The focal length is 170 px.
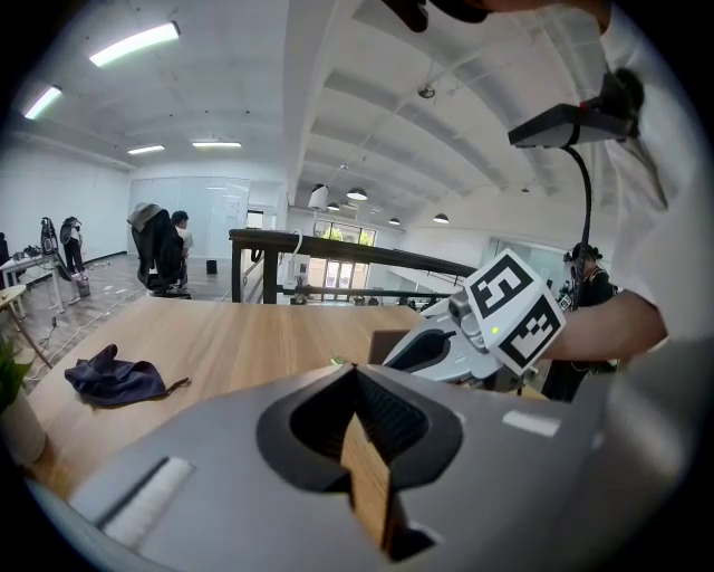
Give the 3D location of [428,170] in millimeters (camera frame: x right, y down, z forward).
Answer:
(2010, -3048, 3737)

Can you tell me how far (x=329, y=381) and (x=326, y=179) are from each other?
6.184 meters

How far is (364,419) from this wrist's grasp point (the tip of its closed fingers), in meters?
0.038

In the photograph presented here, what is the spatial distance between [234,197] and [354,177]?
345.7 cm

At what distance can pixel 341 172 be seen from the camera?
4.500 m

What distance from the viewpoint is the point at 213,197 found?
3.214 metres

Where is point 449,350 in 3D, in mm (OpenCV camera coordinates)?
(100, 68, 155)

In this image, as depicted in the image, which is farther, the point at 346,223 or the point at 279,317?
the point at 346,223

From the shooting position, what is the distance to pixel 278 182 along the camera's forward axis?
3.879 meters

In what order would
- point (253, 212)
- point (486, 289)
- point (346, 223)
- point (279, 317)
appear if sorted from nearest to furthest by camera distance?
point (486, 289), point (279, 317), point (253, 212), point (346, 223)

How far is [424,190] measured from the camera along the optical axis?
4827 mm

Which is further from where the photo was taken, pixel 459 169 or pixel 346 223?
pixel 346 223

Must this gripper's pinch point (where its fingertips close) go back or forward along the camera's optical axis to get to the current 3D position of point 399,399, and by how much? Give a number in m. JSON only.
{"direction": "back", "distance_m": 0.044}

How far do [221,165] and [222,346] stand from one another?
5.206 metres

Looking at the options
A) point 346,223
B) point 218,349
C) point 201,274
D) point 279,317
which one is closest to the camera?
point 218,349

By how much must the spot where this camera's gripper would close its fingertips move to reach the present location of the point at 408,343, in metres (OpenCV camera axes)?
(0.061, 0.019, 0.086)

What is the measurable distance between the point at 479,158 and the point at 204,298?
5.773m

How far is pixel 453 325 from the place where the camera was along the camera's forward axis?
17.5 cm

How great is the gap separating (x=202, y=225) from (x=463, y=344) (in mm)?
5187

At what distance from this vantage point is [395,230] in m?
6.274

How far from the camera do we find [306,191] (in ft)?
17.922

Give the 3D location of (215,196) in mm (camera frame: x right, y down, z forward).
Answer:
(-3436, -2238, 3234)

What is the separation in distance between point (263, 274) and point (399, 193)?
233.93 inches

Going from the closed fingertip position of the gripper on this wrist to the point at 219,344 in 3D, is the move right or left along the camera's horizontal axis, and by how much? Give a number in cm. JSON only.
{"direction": "left", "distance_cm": 32.7}

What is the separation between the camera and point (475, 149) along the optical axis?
243.9cm

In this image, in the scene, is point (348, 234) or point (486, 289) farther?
point (348, 234)

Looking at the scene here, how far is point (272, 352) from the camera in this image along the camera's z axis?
0.357m
